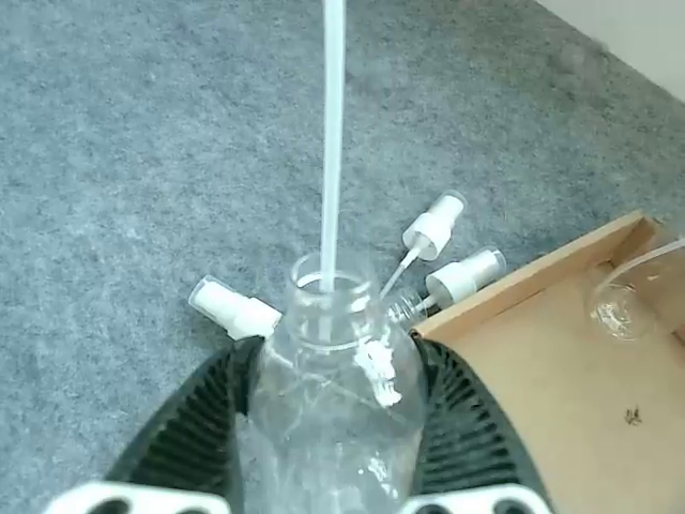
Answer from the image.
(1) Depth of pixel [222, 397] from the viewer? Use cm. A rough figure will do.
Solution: 10 cm
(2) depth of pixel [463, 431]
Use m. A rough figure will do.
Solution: 0.09 m
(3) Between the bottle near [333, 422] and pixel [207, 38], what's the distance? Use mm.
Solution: 329 mm
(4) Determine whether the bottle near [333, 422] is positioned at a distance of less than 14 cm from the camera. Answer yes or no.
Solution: yes
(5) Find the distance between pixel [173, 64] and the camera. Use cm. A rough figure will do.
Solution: 33 cm
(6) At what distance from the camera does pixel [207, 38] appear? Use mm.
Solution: 353 mm
